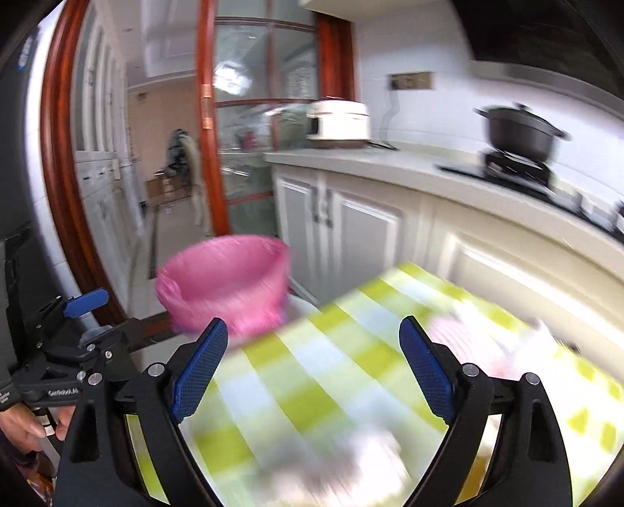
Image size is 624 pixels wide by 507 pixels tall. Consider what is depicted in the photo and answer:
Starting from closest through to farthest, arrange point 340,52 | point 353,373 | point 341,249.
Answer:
point 353,373 → point 341,249 → point 340,52

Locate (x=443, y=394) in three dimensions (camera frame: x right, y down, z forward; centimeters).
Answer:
(4.5, 4.8, 6.5)

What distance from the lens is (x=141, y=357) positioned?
929mm

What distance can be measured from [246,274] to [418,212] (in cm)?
41.0

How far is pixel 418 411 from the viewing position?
0.22m

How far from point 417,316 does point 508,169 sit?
449mm

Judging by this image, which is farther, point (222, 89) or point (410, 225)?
point (222, 89)

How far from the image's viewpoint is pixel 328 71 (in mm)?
1067

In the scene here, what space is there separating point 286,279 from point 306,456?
0.872ft

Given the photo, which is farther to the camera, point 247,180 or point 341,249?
point 247,180

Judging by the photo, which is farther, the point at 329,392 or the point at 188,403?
the point at 329,392

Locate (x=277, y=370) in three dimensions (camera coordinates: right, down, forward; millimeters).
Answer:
(-48, 150, 294)

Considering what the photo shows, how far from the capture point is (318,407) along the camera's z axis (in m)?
0.24

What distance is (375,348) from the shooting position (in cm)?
31.7

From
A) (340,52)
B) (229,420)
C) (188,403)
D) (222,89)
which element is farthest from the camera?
(340,52)

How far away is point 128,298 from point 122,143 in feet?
6.12

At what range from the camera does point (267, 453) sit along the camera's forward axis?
18.9 cm

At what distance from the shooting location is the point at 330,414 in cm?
23.3

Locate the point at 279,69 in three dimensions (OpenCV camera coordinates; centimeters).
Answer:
(-18.3, -98.0, 96.3)

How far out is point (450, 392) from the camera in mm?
63

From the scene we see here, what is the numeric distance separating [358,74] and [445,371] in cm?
147.9

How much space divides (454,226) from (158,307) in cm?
160.4

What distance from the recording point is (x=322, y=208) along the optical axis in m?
0.80
